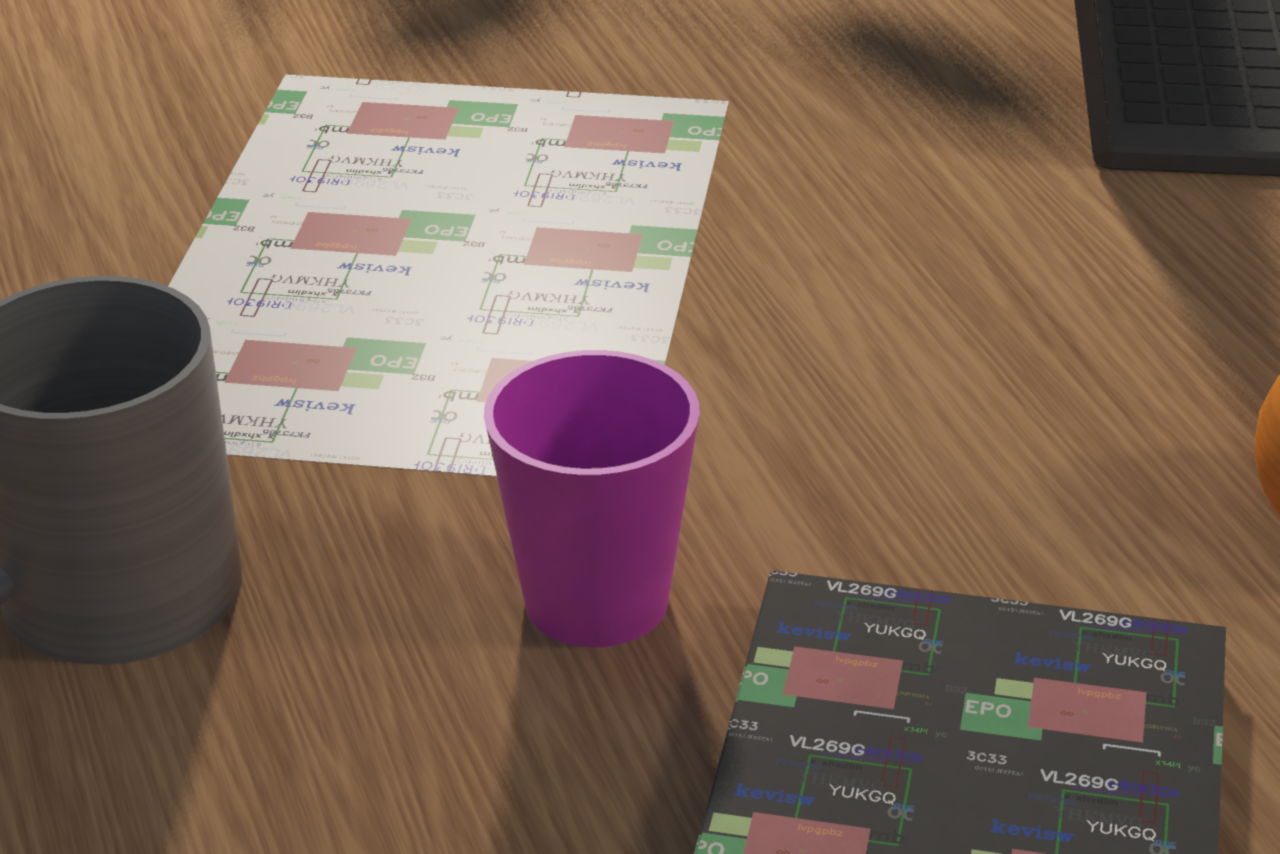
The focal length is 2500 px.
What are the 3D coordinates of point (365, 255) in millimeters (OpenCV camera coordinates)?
(-115, -72, 1045)

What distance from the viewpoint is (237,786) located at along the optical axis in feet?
2.584

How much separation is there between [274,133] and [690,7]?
0.745 feet

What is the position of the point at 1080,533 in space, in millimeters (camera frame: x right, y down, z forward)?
(157, 38, 888)

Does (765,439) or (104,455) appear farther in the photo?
(765,439)

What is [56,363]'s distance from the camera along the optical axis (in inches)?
33.67

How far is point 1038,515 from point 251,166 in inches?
15.99

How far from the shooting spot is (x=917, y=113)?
3.740 ft

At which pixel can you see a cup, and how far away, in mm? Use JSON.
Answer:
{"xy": [593, 518], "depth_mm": 798}

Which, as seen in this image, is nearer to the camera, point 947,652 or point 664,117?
point 947,652

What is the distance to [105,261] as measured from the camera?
1.043 m

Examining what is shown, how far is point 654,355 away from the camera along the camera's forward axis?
98.2 cm

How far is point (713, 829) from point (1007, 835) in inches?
3.44

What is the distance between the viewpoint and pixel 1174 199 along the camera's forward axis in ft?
3.528

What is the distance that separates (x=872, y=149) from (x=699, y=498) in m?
0.268

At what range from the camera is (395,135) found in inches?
44.41

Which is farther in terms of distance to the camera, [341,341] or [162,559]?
[341,341]

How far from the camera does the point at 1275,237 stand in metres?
1.049
